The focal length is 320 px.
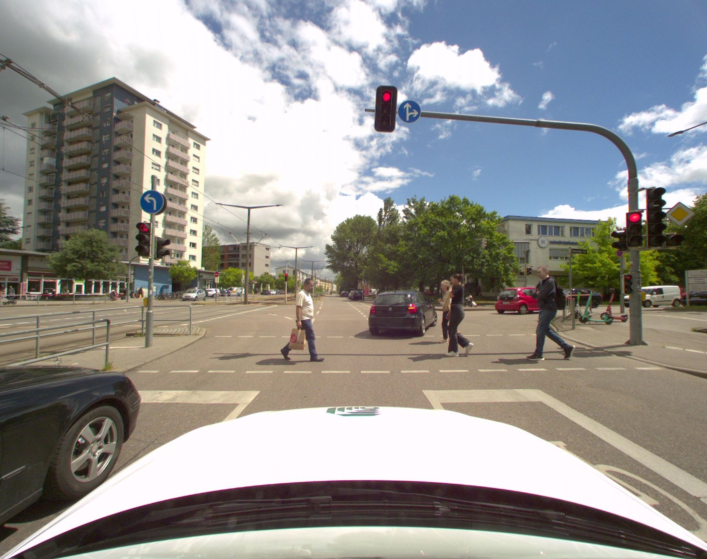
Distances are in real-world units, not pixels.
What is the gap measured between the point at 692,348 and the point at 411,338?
20.3 ft

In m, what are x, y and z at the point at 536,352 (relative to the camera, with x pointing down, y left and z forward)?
(1.47, -3.74, 6.62)

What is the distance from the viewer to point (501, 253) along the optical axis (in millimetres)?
33969

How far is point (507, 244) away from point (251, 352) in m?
36.1

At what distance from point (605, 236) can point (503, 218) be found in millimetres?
11561

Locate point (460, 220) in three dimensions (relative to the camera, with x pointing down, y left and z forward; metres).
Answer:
(-6.22, -11.44, 34.81)

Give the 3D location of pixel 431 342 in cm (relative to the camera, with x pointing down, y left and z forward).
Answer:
(166, -210, 867)

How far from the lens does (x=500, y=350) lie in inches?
294

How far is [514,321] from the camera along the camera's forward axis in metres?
13.7

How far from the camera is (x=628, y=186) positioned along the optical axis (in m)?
7.95

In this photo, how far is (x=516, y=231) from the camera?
4083cm

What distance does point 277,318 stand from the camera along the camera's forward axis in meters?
16.0

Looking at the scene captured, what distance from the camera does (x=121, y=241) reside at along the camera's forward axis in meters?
59.7

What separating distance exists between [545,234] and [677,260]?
56.1 feet

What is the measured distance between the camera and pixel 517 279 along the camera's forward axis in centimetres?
4167

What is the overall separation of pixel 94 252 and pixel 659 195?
52.1 m

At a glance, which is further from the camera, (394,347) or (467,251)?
(467,251)

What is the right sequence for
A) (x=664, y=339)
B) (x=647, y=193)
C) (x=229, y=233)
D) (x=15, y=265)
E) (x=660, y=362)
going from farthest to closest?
(x=15, y=265) → (x=229, y=233) → (x=664, y=339) → (x=647, y=193) → (x=660, y=362)

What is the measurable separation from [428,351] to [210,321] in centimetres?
1075

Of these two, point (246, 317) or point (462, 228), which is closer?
point (246, 317)

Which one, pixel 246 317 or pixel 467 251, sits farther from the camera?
pixel 467 251

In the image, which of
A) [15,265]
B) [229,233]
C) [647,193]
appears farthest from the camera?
[15,265]

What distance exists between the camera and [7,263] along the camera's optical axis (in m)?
41.0
